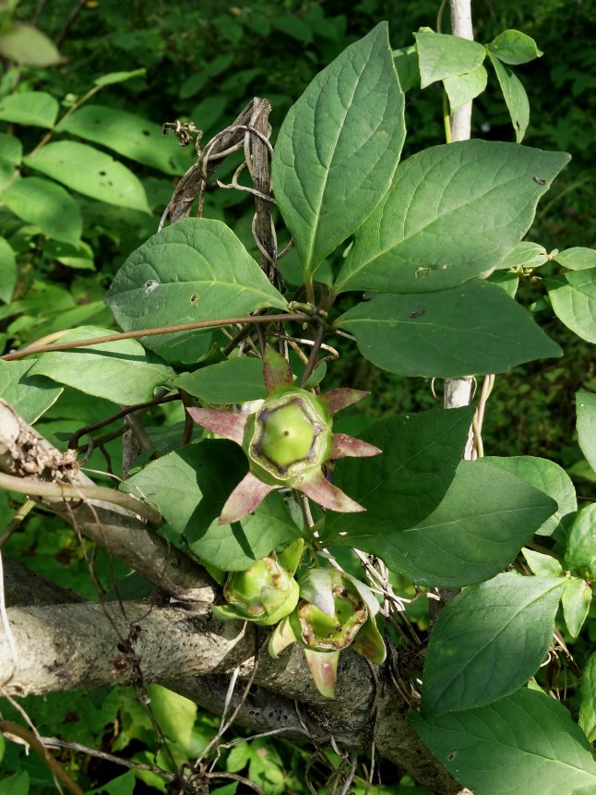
Checking: how far is the star-shaped seed capsule near (287, 441) from my camera right now? No need to be exact.
Approximately 30 centimetres
Find the depth of the green leaf near (339, 148). No need to be exact.
Approximately 34 centimetres
Estimate depth: the green seed pod near (259, 594). No need to be exact.
Approximately 32 centimetres
Depth estimate for pixel (401, 518), please. No need to be exact.
Approximately 32 centimetres
I'm checking: pixel (156, 300) further than 70 centimetres from the camera?
No
